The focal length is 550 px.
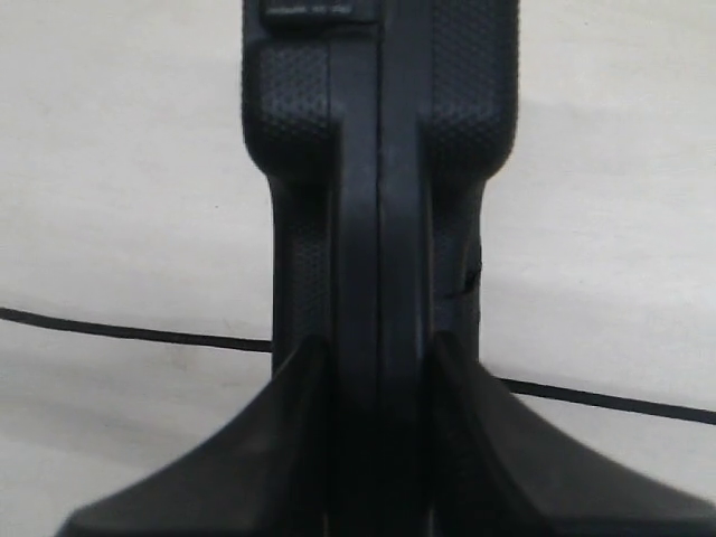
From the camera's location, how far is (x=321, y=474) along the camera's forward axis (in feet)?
0.345

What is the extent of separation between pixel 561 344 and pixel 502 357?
0.107 feet

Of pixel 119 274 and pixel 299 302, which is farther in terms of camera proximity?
pixel 119 274

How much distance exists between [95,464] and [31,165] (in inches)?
7.47

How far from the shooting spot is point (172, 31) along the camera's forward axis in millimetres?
347

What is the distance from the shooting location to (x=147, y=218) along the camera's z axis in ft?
1.118

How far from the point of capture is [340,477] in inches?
4.12

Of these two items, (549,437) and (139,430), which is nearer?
(549,437)

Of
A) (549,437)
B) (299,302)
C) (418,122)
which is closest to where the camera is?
(549,437)

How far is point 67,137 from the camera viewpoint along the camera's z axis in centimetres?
35.0

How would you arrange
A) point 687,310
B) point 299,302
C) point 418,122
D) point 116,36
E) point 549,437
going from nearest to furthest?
point 549,437, point 418,122, point 299,302, point 687,310, point 116,36

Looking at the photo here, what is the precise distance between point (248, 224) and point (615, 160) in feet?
0.703

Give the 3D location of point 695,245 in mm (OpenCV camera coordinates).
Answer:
(185, 0, 304)

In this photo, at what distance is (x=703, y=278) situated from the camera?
303 mm

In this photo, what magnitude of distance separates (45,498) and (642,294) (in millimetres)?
369

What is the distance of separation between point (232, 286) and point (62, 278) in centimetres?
10.8

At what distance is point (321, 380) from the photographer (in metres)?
0.102

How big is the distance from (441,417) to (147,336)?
27.5cm

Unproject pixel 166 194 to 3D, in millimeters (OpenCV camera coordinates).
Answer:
(-117, -32, 340)

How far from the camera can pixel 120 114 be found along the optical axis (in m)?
0.347

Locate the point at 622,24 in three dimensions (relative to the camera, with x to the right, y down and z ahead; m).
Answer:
(0.151, -0.126, 0.316)

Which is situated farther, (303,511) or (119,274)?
(119,274)

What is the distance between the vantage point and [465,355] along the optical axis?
4.06 inches
